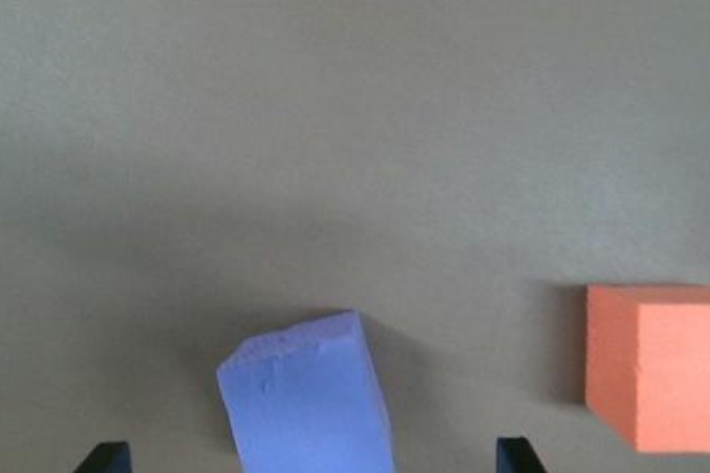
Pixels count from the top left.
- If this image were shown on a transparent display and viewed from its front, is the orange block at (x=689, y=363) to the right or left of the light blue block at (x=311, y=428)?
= right
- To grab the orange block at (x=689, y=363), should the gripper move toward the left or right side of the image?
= right
